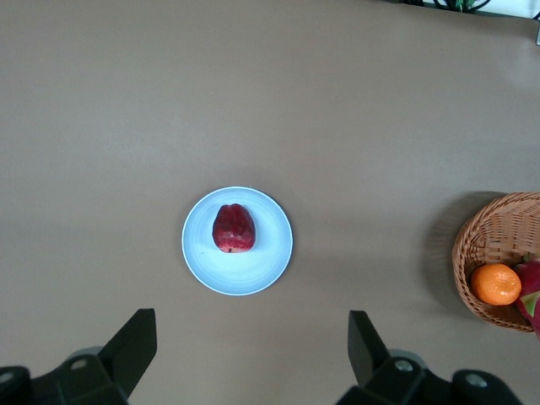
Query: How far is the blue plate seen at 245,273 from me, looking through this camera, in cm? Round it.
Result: I'd say 61 centimetres.
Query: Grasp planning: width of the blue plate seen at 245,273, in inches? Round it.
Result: Just about 8 inches.
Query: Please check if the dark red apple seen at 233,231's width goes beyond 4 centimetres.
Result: Yes
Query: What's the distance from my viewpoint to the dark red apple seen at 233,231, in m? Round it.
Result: The dark red apple seen at 233,231 sits about 0.54 metres away.
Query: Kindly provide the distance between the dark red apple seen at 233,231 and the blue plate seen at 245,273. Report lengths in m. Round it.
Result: Straight line: 0.11 metres.
